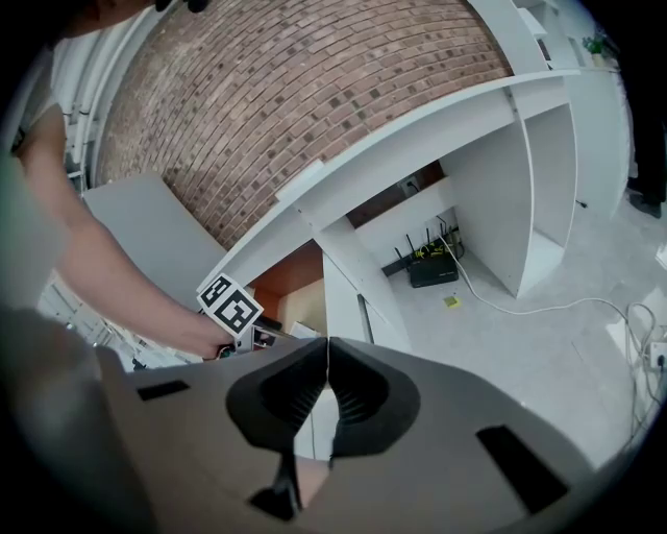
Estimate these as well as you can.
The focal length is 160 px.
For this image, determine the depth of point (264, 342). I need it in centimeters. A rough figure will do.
25cm

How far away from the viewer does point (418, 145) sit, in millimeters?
202mm

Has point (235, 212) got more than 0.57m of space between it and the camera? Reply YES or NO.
YES

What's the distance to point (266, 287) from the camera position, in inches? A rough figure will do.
19in

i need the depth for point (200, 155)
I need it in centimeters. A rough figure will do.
63cm

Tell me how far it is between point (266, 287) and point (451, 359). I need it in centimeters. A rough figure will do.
75cm

